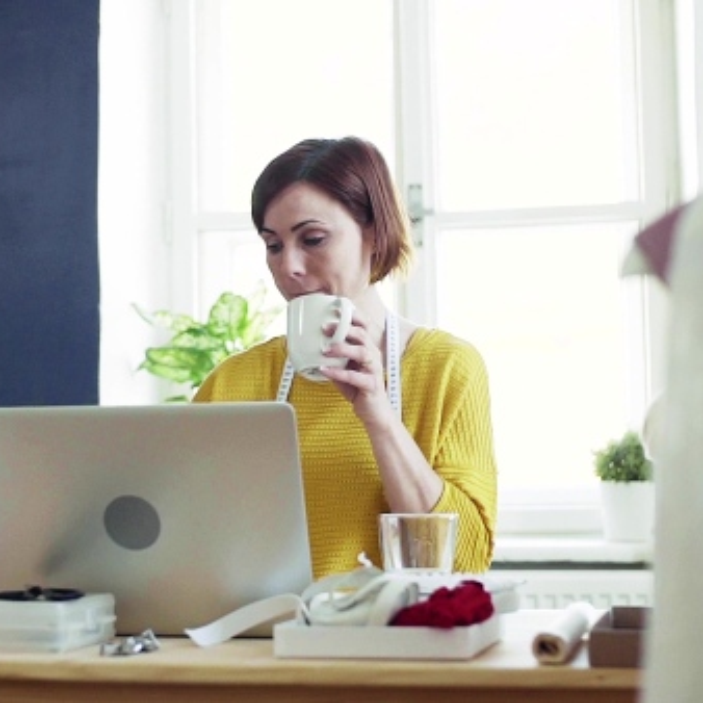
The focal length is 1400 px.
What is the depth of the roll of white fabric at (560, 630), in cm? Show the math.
Edge pixels: (592, 606), (538, 662)
Physical size: about 6.7 cm
Size in the image = sqrt((592 - 538)^2 + (662 - 606)^2) = 78 px
Depth = focal length * physical size / size in the image = 1400 * 6.7 / 78 = 120.3 cm
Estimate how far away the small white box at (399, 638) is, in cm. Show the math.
Edge pixels: (272, 642), (501, 636)
Physical size: about 20.3 cm
Size in the image = sqrt((501 - 272)^2 + (642 - 636)^2) = 229 px
Depth = focal length * physical size / size in the image = 1400 * 20.3 / 229 = 124.1 cm
